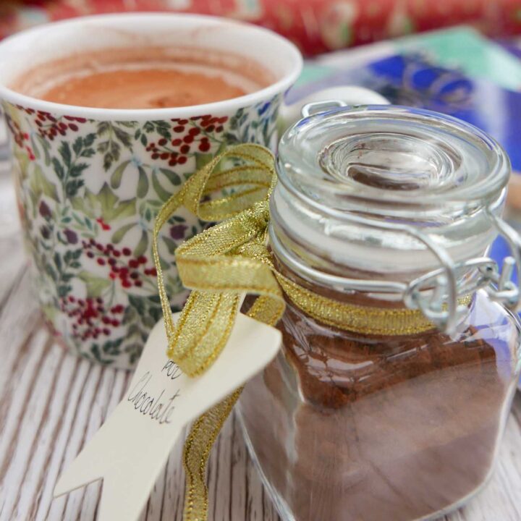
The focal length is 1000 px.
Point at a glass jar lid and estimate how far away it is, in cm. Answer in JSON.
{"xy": [389, 200], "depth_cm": 23.7}
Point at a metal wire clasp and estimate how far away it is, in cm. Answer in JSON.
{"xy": [457, 286], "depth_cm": 24.8}
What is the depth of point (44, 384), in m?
0.33
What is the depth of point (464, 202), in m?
0.24
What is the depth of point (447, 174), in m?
0.26
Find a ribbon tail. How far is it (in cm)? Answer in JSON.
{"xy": [202, 455], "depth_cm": 27.6}
